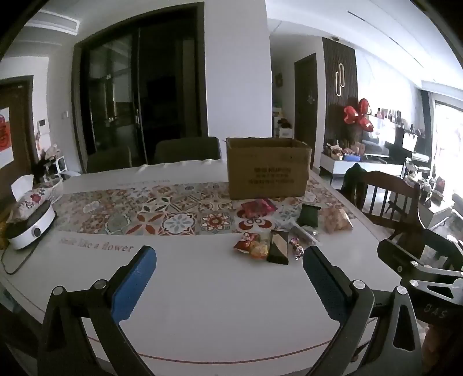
The longest measurement of the pink-red bag seen at (257,208) is around 0.08 m.
The photo places the red-orange pack seen at (250,244) at a depth of 0.32 m.
Of the white table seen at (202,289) and the dark green bag seen at (309,215), the one farther from the camera is the dark green bag.
Width-wise, the pink-red bag seen at (257,208) comes in at 0.04 m.
The 3D distance between the open cardboard box seen at (267,169) and the red-orange pack seen at (250,244) comes to 0.22 m.
Comparing the tan bag seen at (337,219) and the open cardboard box, the more distant object is the open cardboard box.
